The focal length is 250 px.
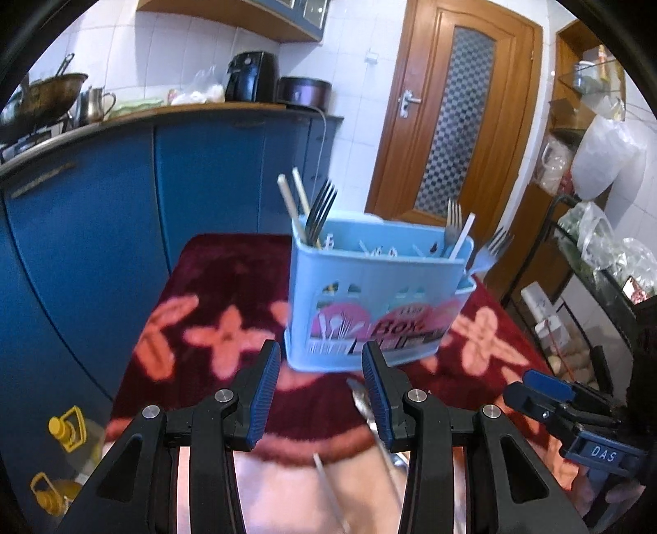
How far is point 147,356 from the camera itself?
0.220 meters

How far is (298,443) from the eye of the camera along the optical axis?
180 mm

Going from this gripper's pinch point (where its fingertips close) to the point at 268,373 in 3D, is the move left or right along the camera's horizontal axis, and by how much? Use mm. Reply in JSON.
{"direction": "left", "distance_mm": 22}

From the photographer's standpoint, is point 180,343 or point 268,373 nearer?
point 268,373

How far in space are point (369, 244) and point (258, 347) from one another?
0.161 meters

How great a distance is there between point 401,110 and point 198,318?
1484mm

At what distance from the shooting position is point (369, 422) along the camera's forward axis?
20.0 centimetres

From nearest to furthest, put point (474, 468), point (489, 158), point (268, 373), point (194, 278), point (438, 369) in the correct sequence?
point (474, 468) < point (268, 373) < point (438, 369) < point (194, 278) < point (489, 158)

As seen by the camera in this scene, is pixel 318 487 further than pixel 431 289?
No

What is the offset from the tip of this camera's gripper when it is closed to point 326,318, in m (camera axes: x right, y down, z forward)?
(0.003, -0.004, 0.078)

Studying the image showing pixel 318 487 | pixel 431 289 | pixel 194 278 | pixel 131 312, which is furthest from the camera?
pixel 131 312

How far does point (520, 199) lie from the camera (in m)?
1.094

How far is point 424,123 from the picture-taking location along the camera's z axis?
1.165 m

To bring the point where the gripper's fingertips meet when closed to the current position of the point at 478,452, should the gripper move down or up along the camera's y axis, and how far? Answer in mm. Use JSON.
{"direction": "down", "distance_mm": 17}

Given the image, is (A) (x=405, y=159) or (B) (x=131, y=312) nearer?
(B) (x=131, y=312)

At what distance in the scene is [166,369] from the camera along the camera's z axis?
21.4 centimetres

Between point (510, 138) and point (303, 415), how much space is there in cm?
165.3

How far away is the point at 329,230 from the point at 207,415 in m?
0.190

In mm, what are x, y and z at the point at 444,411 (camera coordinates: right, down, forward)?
(39, 42, 67)

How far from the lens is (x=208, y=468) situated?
4.6 centimetres

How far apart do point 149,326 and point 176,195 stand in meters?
0.457

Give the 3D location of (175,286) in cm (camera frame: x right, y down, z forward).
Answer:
(-21.1, 0.8, 31.7)

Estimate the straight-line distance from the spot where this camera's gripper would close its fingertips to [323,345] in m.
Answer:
0.103

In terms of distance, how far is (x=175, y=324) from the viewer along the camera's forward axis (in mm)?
264

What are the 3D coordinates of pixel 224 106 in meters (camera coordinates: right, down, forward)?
(-0.274, -0.484, 0.542)

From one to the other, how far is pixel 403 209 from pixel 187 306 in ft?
4.818

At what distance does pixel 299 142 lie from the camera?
41.70 inches
